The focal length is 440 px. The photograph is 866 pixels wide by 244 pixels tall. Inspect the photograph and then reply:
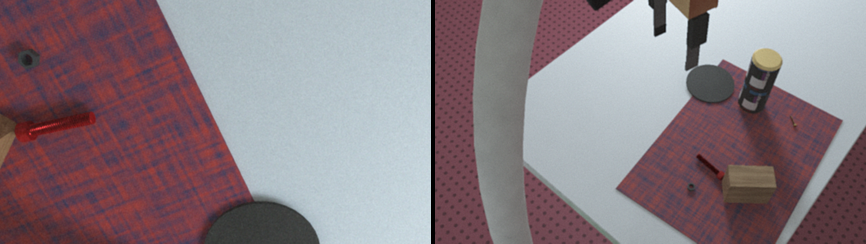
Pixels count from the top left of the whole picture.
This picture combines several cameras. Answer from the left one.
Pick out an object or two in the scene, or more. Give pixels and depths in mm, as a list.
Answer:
- nut [24, 60]: 332 mm
- bolt [51, 125]: 338 mm

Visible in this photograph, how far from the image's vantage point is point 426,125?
32.0cm

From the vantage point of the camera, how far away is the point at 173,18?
1.030 ft

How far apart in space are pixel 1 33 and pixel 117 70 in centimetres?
8.8

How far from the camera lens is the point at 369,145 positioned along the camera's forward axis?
33.1 centimetres

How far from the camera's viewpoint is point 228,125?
338mm

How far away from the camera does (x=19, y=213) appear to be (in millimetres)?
384

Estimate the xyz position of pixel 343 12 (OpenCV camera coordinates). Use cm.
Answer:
(8.9, -7.6, 29.9)

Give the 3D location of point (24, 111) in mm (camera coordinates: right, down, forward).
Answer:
(-148, -8, 350)

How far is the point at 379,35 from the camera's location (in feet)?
0.989

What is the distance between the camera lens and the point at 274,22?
0.307m

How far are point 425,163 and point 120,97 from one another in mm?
240

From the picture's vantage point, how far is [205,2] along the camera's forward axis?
30.7cm
